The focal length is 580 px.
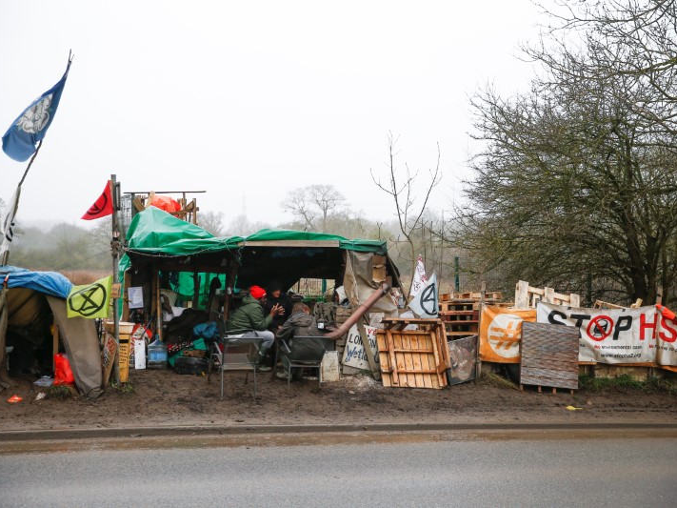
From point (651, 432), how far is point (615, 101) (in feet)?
23.3

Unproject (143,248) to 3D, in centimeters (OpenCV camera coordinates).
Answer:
(-398, -12, 1196)

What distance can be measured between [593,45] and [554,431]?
8080mm

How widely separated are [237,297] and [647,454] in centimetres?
820

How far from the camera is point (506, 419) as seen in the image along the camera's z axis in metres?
9.17

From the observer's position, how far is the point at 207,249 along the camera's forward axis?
1152 cm

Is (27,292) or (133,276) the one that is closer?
(27,292)

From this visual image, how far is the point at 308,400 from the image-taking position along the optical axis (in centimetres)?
973

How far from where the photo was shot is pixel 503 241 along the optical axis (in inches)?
589

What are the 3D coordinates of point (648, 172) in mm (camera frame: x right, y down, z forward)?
(7411, -1931, 13832)

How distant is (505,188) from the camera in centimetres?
1506

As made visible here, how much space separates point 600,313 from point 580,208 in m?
3.43

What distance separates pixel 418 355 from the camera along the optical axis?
11.2 m

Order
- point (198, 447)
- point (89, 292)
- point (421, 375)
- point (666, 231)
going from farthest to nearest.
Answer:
1. point (666, 231)
2. point (421, 375)
3. point (89, 292)
4. point (198, 447)

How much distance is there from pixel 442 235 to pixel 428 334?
5562mm

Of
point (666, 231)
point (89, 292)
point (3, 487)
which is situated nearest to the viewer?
point (3, 487)

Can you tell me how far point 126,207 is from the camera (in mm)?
16293

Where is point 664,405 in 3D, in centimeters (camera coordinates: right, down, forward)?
(594, 276, 1057)

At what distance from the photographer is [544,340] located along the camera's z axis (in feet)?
36.3

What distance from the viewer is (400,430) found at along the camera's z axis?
8.55m

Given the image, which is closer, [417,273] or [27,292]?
[27,292]

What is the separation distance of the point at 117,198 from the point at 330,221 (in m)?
34.6

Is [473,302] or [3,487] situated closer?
[3,487]
